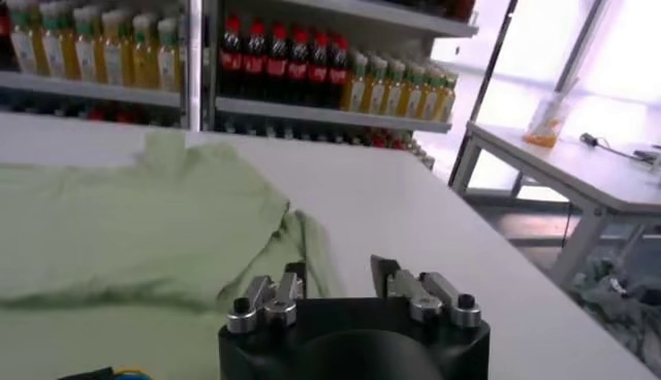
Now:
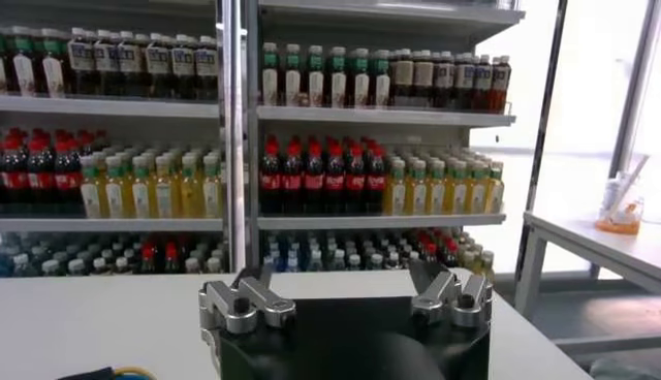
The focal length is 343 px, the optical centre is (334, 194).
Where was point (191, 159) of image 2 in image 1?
[144, 23]
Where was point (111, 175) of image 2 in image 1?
[47, 27]
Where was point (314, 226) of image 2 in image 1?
[273, 113]
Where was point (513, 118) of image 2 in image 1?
[476, 29]
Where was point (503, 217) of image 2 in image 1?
[449, 126]
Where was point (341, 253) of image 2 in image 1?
hidden
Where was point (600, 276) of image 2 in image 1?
[519, 195]
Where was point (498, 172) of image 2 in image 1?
[452, 83]
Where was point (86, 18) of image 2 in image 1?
out of view
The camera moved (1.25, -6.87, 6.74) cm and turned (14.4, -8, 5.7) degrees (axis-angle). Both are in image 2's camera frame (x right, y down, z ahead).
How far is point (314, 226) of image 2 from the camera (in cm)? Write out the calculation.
Same point in image 1: (273, 113)
Lens distortion: small
With the camera's turn undone = (273, 113) rotated by (-14.4, 8, -5.7) degrees = (319, 205)
Shift in y = 205 - 226 = -21 px
Pixels from centre = 205 - 194 = 11 px
Depth = (focal length * move down - pixels from centre * move ahead) / shift = (343 * (-6.87) - 11 * 6.74) / (-21) = (-2356.41 - 74.14) / (-21) = -2430.55 / (-21) = 115.7 cm
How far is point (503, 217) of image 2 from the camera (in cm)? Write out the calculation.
Same point in image 1: (449, 126)
Lens distortion: small
With the camera's turn undone = (449, 126) rotated by (-14.4, 8, -5.7) degrees = (499, 198)
Shift in y = 198 - 217 = -19 px
Pixels from centre = 198 - 194 = 4 px
Depth = (focal length * move down - pixels from centre * move ahead) / shift = (343 * (-6.87) - 4 * 6.74) / (-19) = (-2356.41 - 26.96) / (-19) = -2383.37 / (-19) = 125.4 cm
